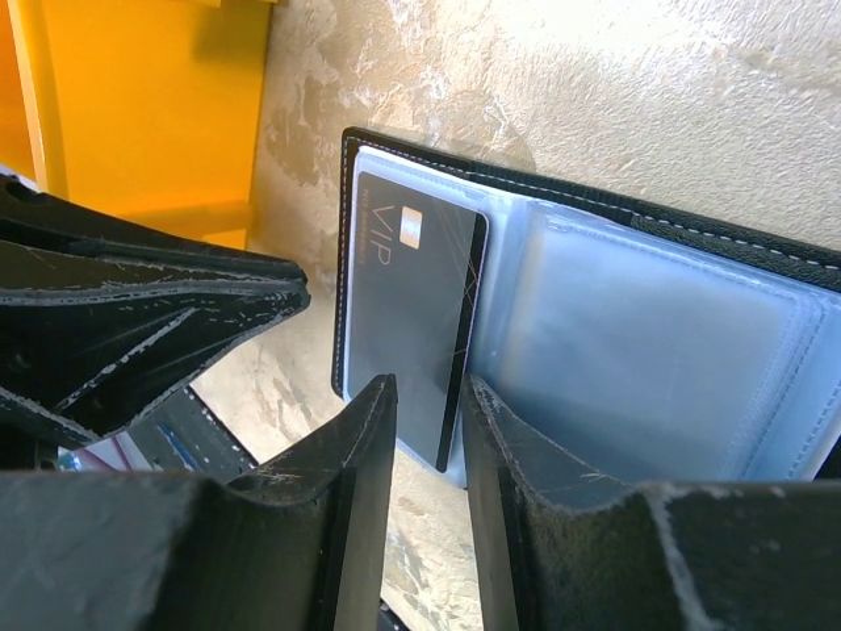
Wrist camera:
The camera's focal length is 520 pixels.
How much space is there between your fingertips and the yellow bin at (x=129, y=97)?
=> 13.0 centimeters from the fingertips.
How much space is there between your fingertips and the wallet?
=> 6.6 centimeters from the fingertips.
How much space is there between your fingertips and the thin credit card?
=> 4.1 centimeters from the fingertips.
